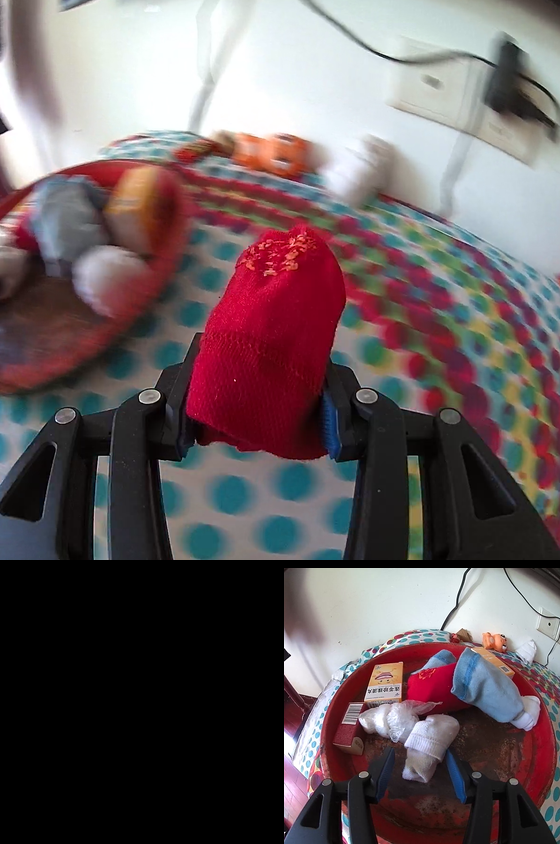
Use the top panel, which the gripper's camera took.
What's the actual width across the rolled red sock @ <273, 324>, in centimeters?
4.2

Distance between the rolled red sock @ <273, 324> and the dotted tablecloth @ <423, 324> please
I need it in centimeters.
17.8

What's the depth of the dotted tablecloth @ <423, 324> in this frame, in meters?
0.203

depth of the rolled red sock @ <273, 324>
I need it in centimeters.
8.5

